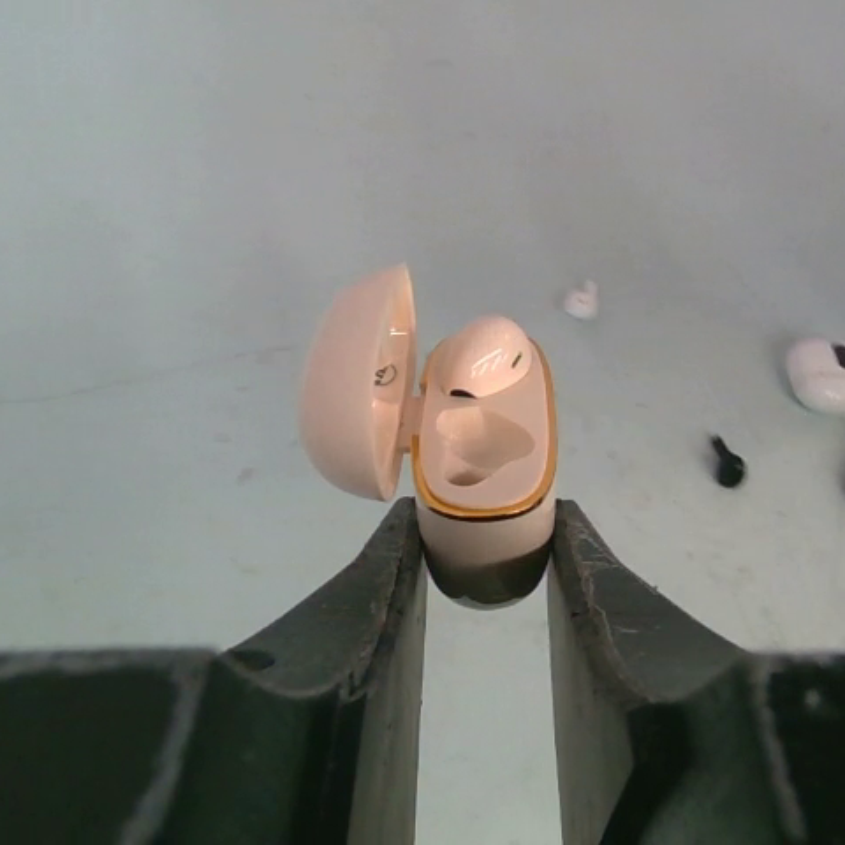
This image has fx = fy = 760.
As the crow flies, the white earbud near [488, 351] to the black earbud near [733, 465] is 28.4 centimeters.
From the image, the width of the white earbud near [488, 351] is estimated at 1.2 centimeters.
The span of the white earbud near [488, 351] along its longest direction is 1.7 centimeters.
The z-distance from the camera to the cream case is 12.1 centimeters.
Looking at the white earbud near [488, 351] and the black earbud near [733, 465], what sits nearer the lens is the white earbud.
